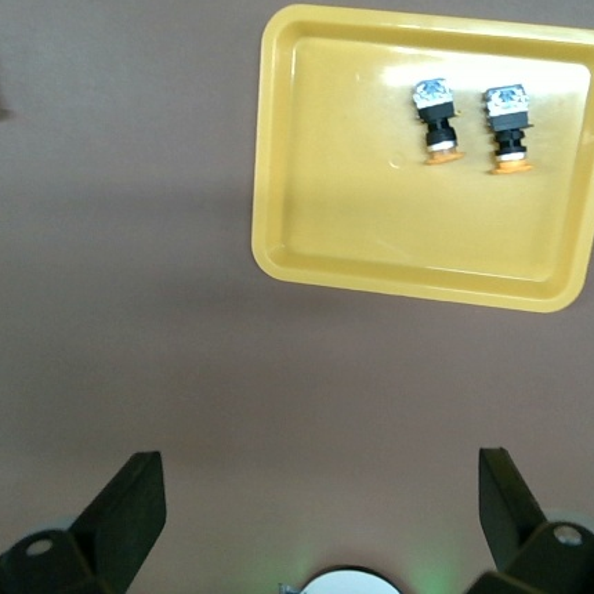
Tell me how to nudge the arm so it's aiming right at the yellow tray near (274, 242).
[A] 7.1 cm left and 3.7 cm up
[B] 7.1 cm right and 3.7 cm up
[C] 7.1 cm left and 3.7 cm down
[D] 7.1 cm right and 3.7 cm down
A
Give the along-axis distance from the fingertip plane to the yellow tray.
[A] 20.7 cm
[B] 40.1 cm
[C] 5.5 cm
[D] 10.7 cm
B
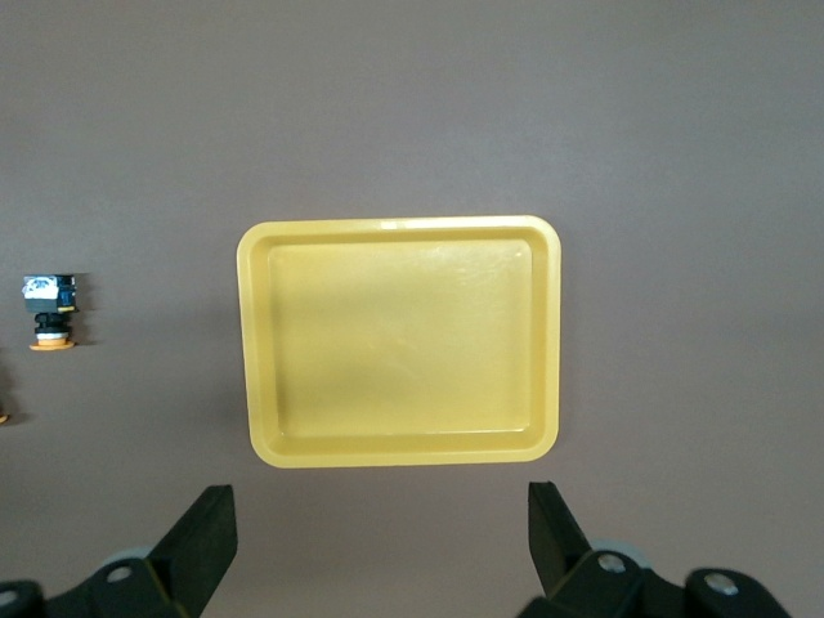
Give the along-axis distance from the fingertip plane to the yellow tray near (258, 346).
[A] 36.3 cm
[B] 17.1 cm
A
